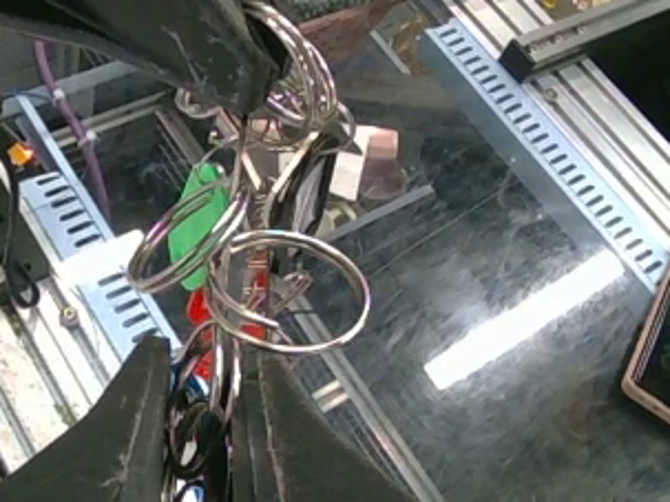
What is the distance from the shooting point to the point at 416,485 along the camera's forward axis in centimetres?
54.4

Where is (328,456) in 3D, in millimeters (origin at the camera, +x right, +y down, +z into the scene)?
(-1, 22, 93)

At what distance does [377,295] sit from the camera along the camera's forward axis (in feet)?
1.991

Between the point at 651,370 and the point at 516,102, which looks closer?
the point at 651,370

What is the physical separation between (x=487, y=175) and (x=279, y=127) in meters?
0.575

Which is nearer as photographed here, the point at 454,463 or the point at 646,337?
the point at 454,463

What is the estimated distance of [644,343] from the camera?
638mm

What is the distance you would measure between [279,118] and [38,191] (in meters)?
0.474

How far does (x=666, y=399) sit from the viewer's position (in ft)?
2.028

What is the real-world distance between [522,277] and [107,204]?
30.6 cm

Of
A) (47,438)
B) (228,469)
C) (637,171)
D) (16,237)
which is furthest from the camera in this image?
(637,171)

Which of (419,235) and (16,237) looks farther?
(419,235)

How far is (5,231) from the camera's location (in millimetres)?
532

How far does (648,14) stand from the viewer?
82.0 cm

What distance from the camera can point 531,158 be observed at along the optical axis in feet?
2.353

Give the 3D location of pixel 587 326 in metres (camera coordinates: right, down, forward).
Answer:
(0.179, 0.054, 0.647)

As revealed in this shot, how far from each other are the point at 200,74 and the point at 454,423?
0.478 m

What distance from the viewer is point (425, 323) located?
1.992ft

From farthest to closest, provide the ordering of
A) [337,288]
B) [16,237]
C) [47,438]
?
[337,288]
[16,237]
[47,438]

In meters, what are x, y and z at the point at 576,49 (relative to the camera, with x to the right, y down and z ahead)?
(0.206, -0.175, 0.779)

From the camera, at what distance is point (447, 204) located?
66.8 cm

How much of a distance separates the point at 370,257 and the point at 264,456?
0.531 metres

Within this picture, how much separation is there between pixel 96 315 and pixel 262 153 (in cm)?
42.6
